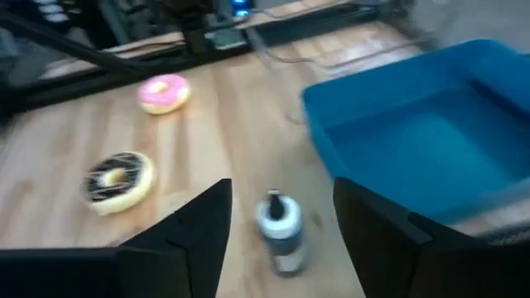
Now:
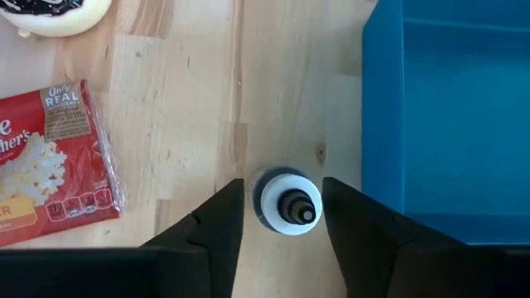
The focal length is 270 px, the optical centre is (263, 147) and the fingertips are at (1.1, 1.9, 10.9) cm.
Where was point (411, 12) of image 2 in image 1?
[326, 120]
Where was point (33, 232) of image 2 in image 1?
out of view
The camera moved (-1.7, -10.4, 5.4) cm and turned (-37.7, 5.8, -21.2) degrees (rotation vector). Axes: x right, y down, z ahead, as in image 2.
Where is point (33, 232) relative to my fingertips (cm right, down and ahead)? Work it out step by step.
In image 1: out of view, so can't triangulate
Estimated depth ≈ 18.4 cm
Right of the camera ≈ -15.9 cm
Down from the camera ≈ 5.9 cm
Offset = (right, down, depth) − fingertips = (-15.9, 5.9, 18.4) − (1.1, 1.9, 10.9) = (-17.0, 4.0, 7.5) cm
Between the fingers? no
